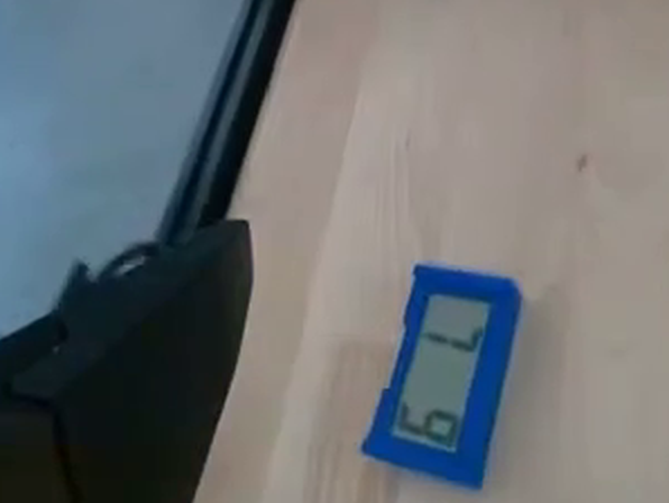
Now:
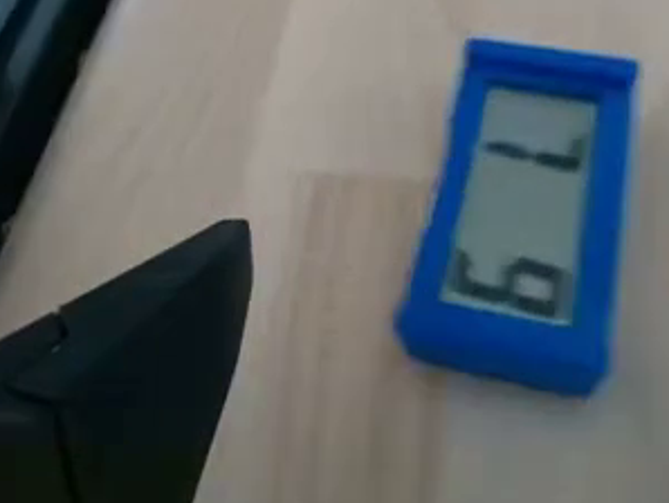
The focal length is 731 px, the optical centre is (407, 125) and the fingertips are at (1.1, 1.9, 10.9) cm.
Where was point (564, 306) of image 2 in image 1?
[454, 439]
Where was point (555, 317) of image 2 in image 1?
[450, 446]
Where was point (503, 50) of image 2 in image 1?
[436, 272]
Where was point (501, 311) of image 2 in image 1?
[423, 441]
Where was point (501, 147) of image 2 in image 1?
[432, 336]
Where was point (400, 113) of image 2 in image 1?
[390, 299]
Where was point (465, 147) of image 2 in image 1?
[412, 336]
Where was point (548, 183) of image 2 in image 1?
[456, 359]
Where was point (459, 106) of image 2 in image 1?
[409, 309]
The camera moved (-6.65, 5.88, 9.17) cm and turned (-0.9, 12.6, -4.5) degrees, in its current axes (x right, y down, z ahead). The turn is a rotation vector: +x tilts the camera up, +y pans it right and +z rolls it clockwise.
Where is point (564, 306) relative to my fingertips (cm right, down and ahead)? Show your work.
In image 1: (454, 439)
Lens distortion: small
Corrected for the turn = (454, 439) rotated by (0.9, -12.6, 4.5) degrees = (268, 426)
Shift in x = 268 − 564 = -296 px
Pixels from centre = 268 − 407 = -139 px
Depth = (focal length × move right − pixels from centre × move ahead) ÷ shift = (731 × (-6.65) − (-139) × 9.17) ÷ (-296) = (-4861.15 − (-1274.63)) ÷ (-296) = -3586.52 ÷ (-296) = 12.1 cm
Right of the camera = (x − centre x) × depth ÷ focal length = (564 − 407) × 12.1 ÷ 731 = 2.6 cm
Down from the camera = (y − centre y) × depth ÷ focal length = (306 − 125) × 12.1 ÷ 731 = 3.0 cm
From the fingertips = (right, down, depth) − fingertips = (2.6, 3.0, 12.1) − (1.1, 1.9, 10.9) = (1.5, 1.1, 1.2) cm
Between the fingers? maybe
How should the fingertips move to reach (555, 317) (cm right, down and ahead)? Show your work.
In image 1: (450, 446)
Lens distortion: small
Corrected for the turn = (450, 446) rotated by (0.9, -12.6, 4.5) degrees = (263, 433)
Shift in x = 263 − 555 = -292 px
Pixels from centre = 263 − 407 = -144 px
Depth = (focal length × move right − pixels from centre × move ahead) ÷ shift = (731 × (-6.65) − (-144) × 9.17) ÷ (-292) = (-4861.15 − (-1320.48)) ÷ (-292) = -3540.67 ÷ (-292) = 12.1 cm
Right of the camera = (x − centre x) × depth ÷ focal length = (555 − 407) × 12.1 ÷ 731 = 2.4 cm
Down from the camera = (y − centre y) × depth ÷ focal length = (317 − 125) × 12.1 ÷ 731 = 3.2 cm
From the fingertips = (right, down, depth) − fingertips = (2.4, 3.2, 12.1) − (1.1, 1.9, 10.9) = (1.3, 1.3, 1.2) cm
Between the fingers? maybe
